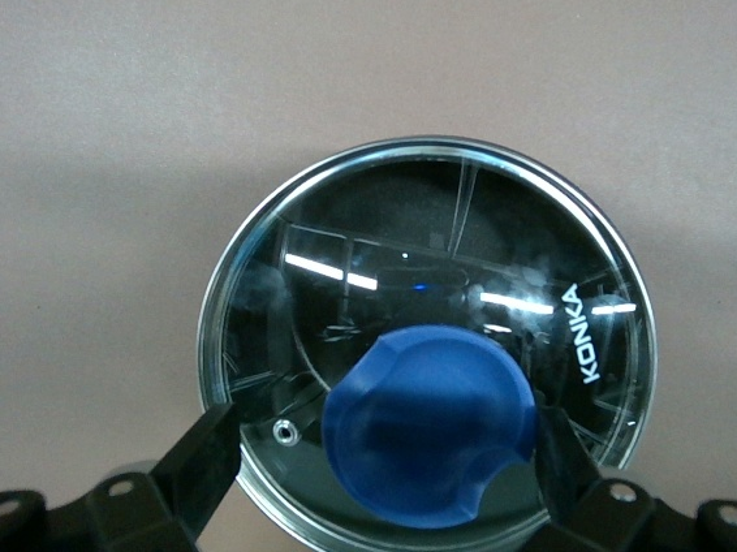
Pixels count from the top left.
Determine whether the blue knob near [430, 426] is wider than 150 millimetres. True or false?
False.
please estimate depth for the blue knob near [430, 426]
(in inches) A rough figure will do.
About 6 inches.
